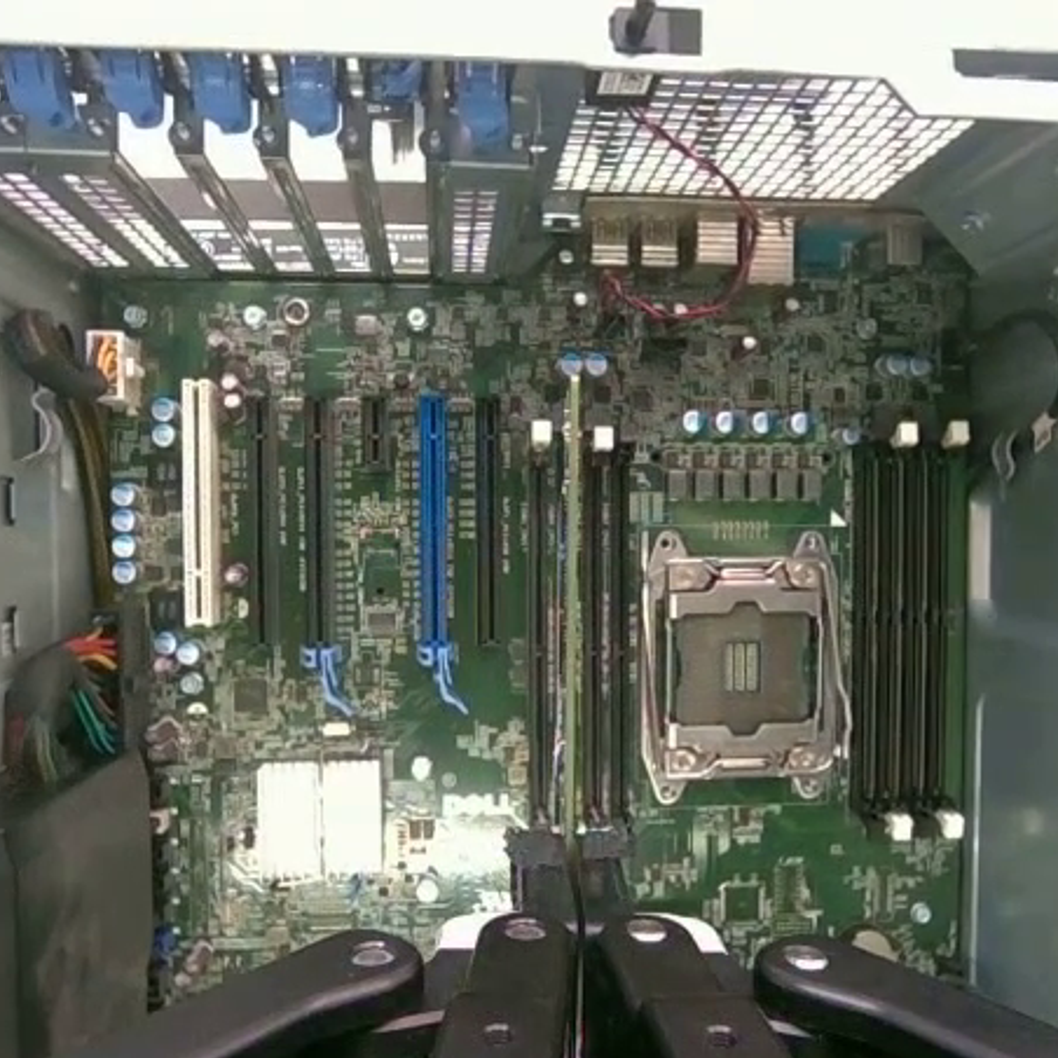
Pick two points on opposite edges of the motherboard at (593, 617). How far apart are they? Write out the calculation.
Real size: about 30.3 cm
Opposite edges: (154, 633), (958, 604)
Size in the image = sqrt((958 - 154)^2 + (633 - 604)^2) = 805 px
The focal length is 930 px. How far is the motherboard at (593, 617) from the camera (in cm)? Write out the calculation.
Depth = focal length * real size / size in the image = 930 * 30.3 / 805 = 35.0 cm
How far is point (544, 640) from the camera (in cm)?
34.4
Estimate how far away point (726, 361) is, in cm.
34.9
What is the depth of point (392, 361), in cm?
33.8
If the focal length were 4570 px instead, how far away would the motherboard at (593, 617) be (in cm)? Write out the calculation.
Depth = focal length * real size / size in the image = 4570 * 30.3 / 805 = 172.0 cm
